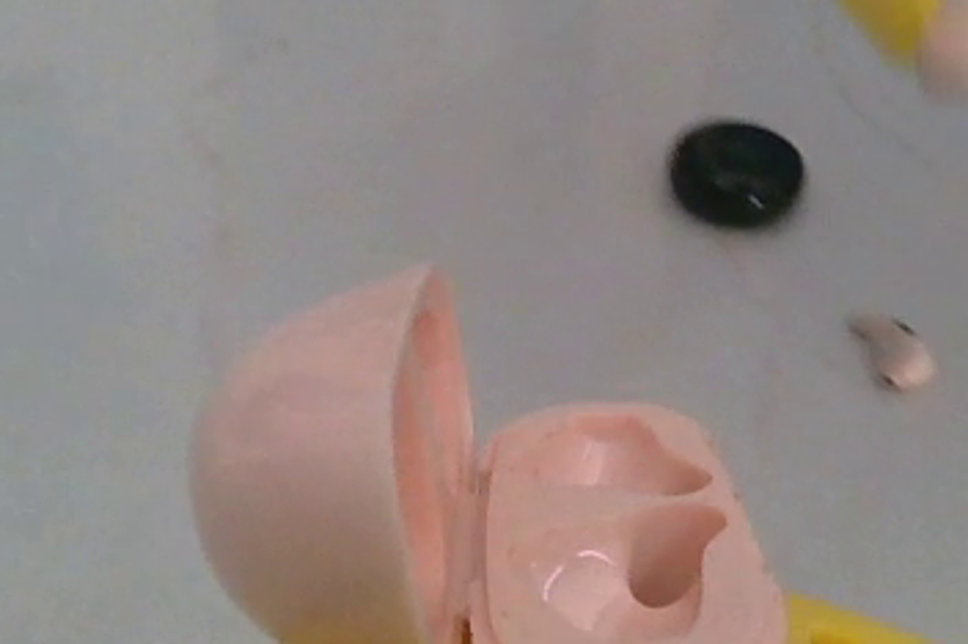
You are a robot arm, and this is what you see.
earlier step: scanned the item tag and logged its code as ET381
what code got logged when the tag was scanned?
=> the code logged from the tag was ET381.
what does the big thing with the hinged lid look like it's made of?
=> it looks like smooth, hard plastic.
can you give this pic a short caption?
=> open, empty pink earbud case
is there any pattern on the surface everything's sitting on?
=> yeah, it has faint, marble-like streaks on a pale grey background.
Order the black round case at column 732, row 174 and the pale pink charging case at column 611, row 626 by distance to the camera: which is closest? Answer in a sentence.
=> That would be the pale pink charging case.
will need to grip the black round case at column 732, row 174, how wide is it
Use millimetres. Tell me briefly.
=> About 48 millimeters across.
